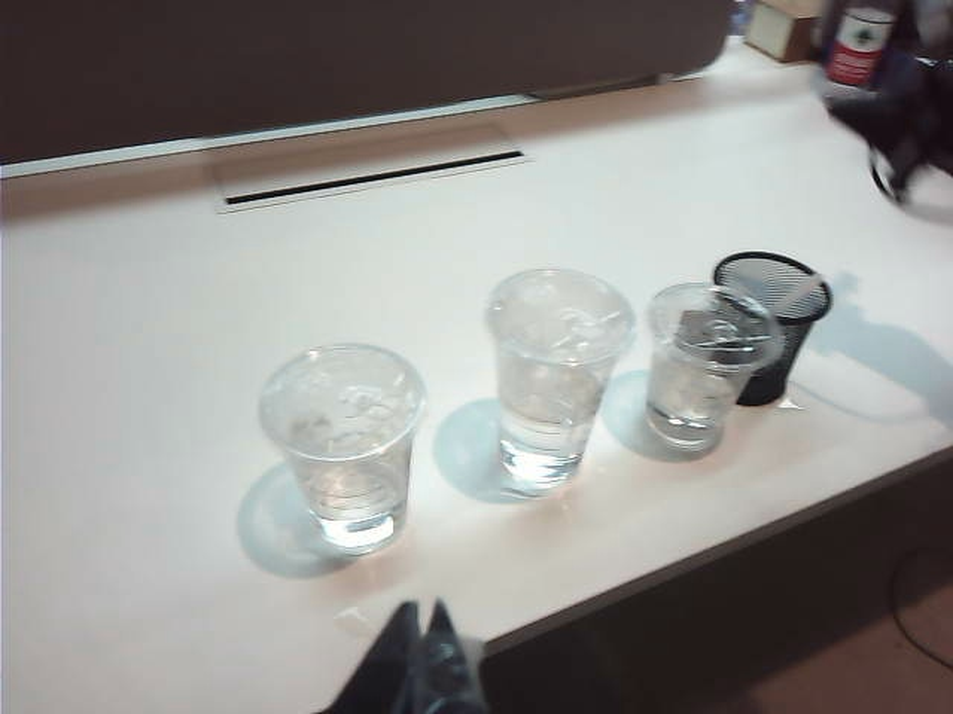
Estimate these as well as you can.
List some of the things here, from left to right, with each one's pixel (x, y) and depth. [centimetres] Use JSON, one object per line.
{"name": "clear plastic cup", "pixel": [344, 420], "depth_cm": 39.0}
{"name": "clear plastic cup", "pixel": [560, 336], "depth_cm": 41.7}
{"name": "clear plastic cup", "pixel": [711, 338], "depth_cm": 48.1}
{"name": "black mesh pen holder", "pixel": [789, 289], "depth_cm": 55.3}
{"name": "bottle with red label", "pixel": [865, 29], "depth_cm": 97.4}

